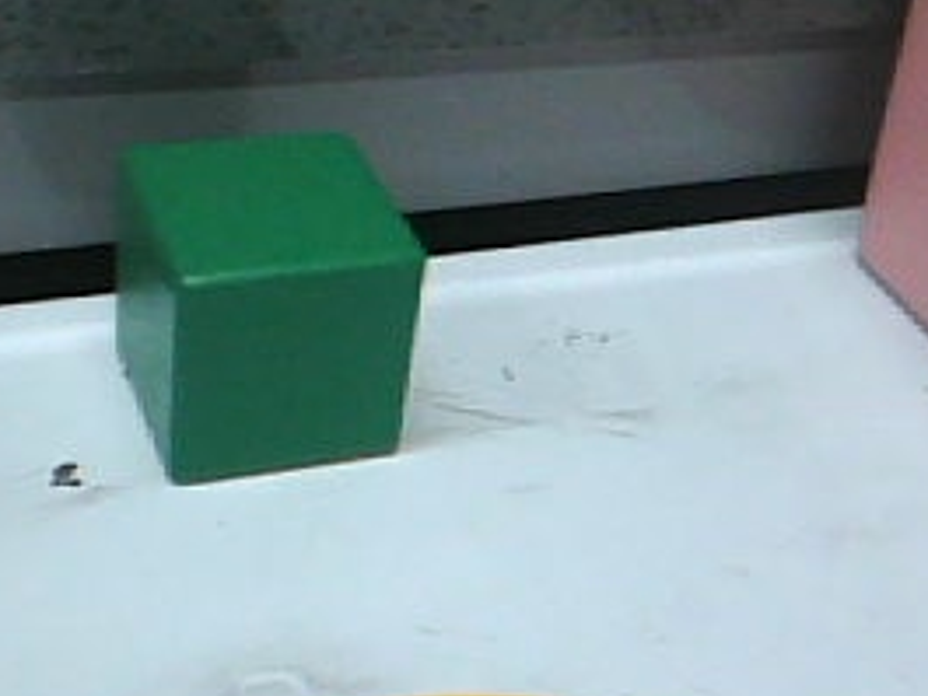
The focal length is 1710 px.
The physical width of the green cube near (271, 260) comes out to 6.1 cm.
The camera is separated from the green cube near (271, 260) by 31.8 cm.
